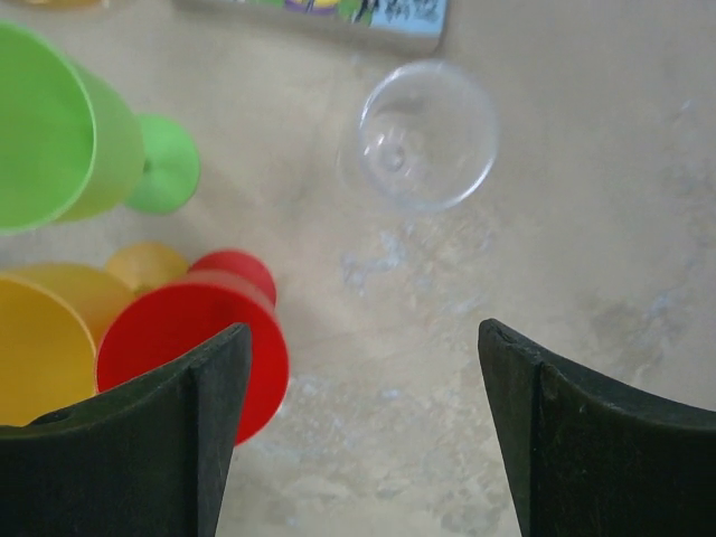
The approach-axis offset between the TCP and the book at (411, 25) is 0.255m.
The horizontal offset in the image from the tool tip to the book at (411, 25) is 0.034m right.
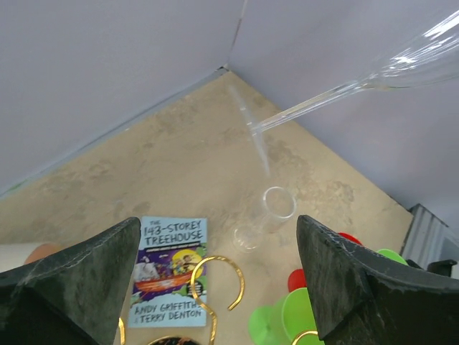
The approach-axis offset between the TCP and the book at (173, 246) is 0.181m.
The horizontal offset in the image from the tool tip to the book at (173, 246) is 0.106m left.
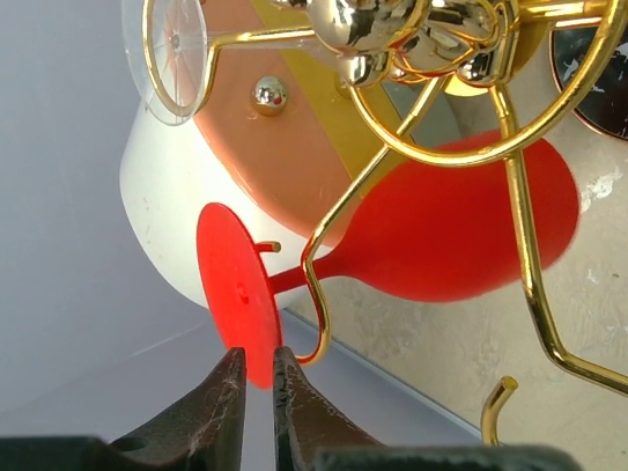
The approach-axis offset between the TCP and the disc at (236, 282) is 0.028m.
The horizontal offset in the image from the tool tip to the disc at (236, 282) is 0.009m left.
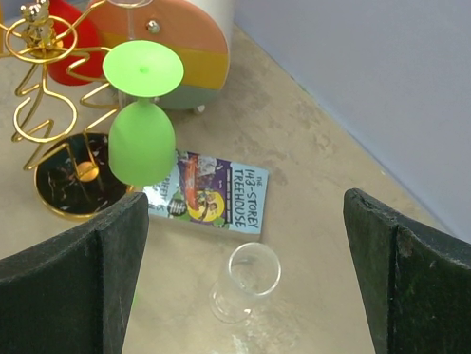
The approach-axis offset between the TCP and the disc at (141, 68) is 0.210m.
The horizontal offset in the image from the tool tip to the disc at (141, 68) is 0.100m left.
